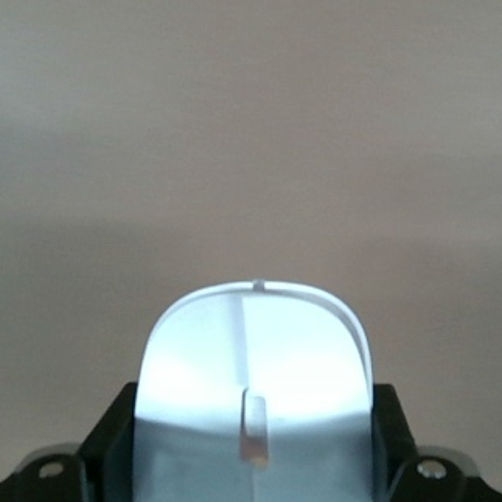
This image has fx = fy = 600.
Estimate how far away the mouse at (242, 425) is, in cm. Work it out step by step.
Actual span ≈ 5.4 cm
Opposite edges: (135, 425), (370, 425)
Apparent span = 370 - 135 = 235 px
Distance from the camera = focal length × actual span / apparent span = 600 × 5.4 / 235 = 13.8 cm
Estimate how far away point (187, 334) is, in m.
0.141
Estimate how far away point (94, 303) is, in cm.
30.0
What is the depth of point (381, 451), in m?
0.131
